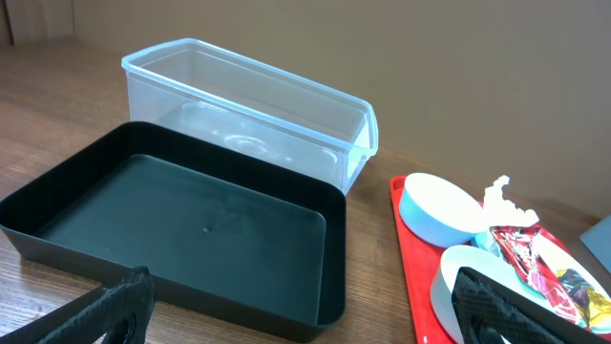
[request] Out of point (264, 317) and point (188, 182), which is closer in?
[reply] The nearer one is point (264, 317).
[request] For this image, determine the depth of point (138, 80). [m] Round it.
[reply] Roughly 0.35 meters.
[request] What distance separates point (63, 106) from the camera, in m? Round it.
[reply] Around 0.41 meters.
